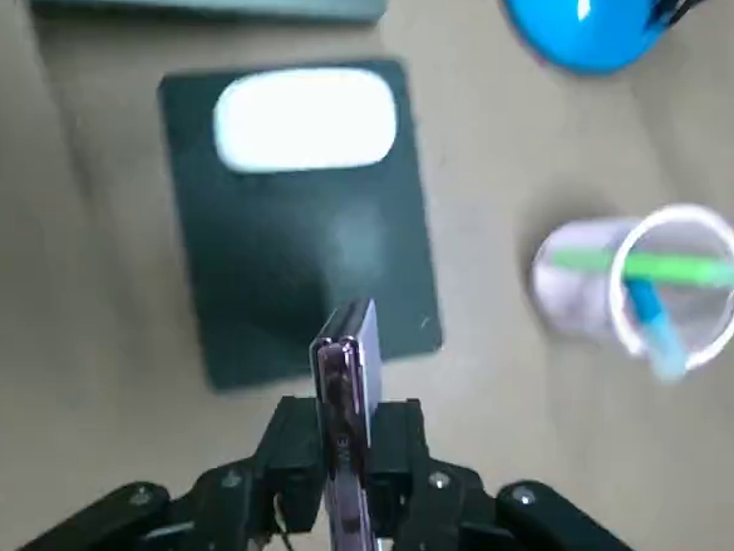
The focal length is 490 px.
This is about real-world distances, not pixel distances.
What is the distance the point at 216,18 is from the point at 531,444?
14.54 inches

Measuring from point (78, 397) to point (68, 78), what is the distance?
0.198 meters

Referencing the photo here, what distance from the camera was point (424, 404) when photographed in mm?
345

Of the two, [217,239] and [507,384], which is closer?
[217,239]

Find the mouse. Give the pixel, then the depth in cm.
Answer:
(305, 121), 29.7 cm

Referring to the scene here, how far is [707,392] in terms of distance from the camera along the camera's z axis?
0.382m

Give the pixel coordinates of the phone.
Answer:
(349, 364)

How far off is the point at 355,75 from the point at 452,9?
9.5cm

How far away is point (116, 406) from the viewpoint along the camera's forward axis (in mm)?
314

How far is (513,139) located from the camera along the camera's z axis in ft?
1.132

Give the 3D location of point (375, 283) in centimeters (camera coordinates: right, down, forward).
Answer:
(0.6, 0.5, 33.4)

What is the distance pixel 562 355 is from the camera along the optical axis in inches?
14.18

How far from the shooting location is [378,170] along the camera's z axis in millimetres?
330

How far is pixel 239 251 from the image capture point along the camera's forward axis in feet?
1.049

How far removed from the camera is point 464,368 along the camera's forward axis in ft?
1.144

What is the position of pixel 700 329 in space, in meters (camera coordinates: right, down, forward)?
(0.200, 0.032, 0.282)

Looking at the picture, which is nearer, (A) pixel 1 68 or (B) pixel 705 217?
(B) pixel 705 217

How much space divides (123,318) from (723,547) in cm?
49.8
